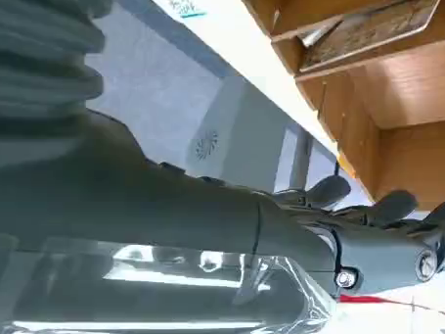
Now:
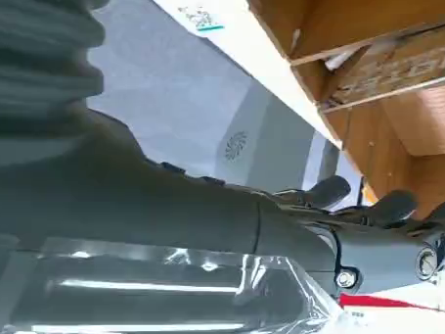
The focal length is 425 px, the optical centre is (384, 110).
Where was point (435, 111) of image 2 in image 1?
[400, 85]
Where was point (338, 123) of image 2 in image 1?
[314, 94]
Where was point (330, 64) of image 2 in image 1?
[306, 40]
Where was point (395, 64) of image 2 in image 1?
[363, 32]
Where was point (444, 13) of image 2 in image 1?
out of view
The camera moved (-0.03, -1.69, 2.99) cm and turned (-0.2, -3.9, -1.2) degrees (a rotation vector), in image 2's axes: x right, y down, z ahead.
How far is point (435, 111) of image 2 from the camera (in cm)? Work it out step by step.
In image 1: (400, 85)
Lens distortion: small
With the camera's turn undone = (400, 85) rotated by (0.2, 3.9, 1.2) degrees = (430, 84)
Disparity in y = 84 - 111 = -27 px
Pixels from centre = 84 - 110 = -26 px
Depth = (focal length * move down - pixels from centre * move ahead) / disparity = (425 * (-1.69) - (-26) * 2.99) / (-27) = (-718.25 - (-77.74)) / (-27) = -640.51 / (-27) = 23.7 cm
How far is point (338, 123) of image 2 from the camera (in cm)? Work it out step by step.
In image 1: (314, 94)
Lens distortion: small
With the camera's turn undone = (314, 94) rotated by (0.2, 3.9, 1.2) degrees = (344, 92)
Disparity in y = 92 - 123 = -31 px
Pixels from centre = 92 - 110 = -18 px
Depth = (focal length * move down - pixels from centre * move ahead) / disparity = (425 * (-1.69) - (-18) * 2.99) / (-31) = (-718.25 - (-53.82)) / (-31) = -664.43 / (-31) = 21.4 cm
